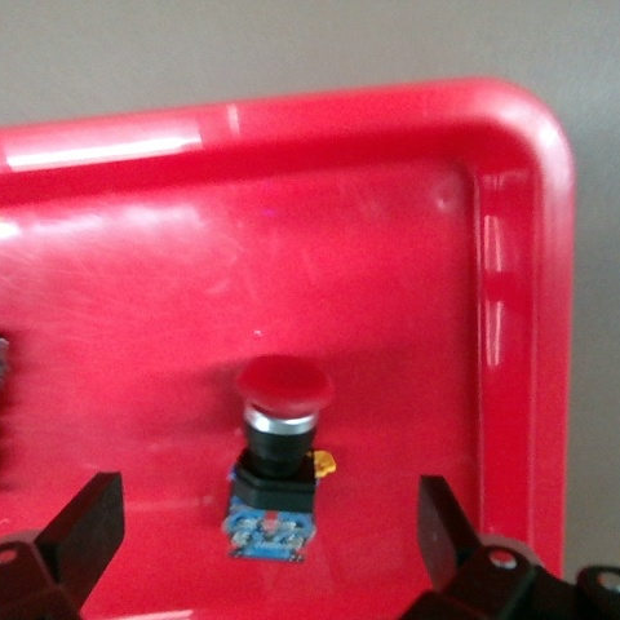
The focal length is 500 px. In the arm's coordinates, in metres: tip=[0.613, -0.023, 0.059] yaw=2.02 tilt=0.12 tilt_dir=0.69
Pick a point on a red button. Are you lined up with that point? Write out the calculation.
Red button: pixel (277, 454)
Where the gripper would land: (273, 461)
Error right in the image ≈ 0.001 m
Error up in the image ≈ 0.003 m
Image right, in the arm's axes = (cos(yaw), sin(yaw)) = (cos(2.02), sin(2.02)) = (-0.434, 0.901)
Image up, in the arm's axes = (-sin(yaw), cos(yaw)) = (-0.901, -0.434)
Move = error right · image right + error up · image up = 0.001 · (-0.434, 0.901) + 0.003 · (-0.901, -0.434) = (-0.003, 0.000) m
Goal = tip + move = (0.613, -0.023) + (-0.003, 0.000) = (0.610, -0.023) m
Distance to move = √((-0.003)² + 0.000²) = 0.003 m
Lined up (within 0.02 m)? 0.003 < 0.02, so yes
